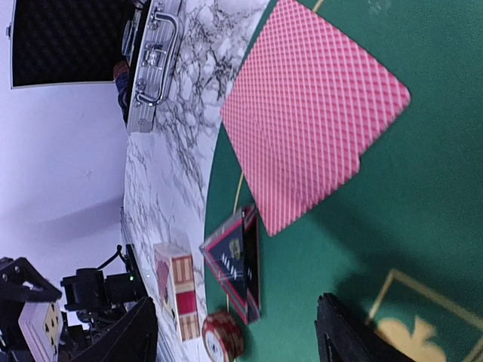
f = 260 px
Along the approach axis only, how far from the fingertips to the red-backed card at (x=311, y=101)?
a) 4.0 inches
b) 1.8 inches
b)
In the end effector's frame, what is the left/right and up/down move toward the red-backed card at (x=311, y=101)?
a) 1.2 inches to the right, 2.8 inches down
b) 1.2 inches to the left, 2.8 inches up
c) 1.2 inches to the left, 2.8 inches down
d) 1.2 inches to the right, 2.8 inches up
d)
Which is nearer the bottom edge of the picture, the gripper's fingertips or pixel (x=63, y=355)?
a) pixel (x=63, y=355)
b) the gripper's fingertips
a)
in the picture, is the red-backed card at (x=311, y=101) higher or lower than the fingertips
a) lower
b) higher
b)
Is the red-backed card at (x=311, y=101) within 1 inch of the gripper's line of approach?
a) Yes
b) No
b)
